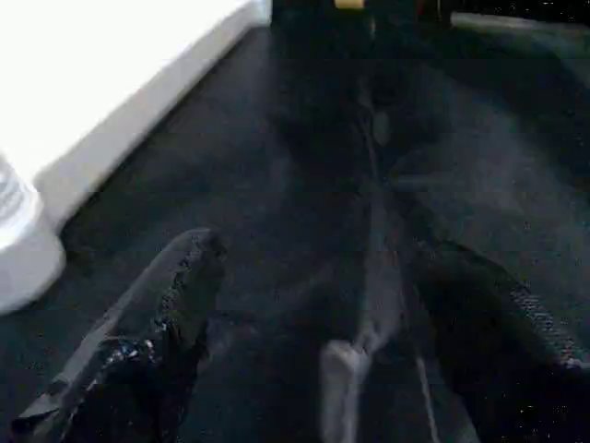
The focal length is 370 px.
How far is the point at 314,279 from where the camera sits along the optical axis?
0.199 metres

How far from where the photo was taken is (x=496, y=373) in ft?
0.233

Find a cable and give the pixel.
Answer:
(343, 392)

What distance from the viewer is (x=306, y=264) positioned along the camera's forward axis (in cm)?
20.6

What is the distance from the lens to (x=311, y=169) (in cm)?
26.3

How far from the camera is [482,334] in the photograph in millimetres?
75
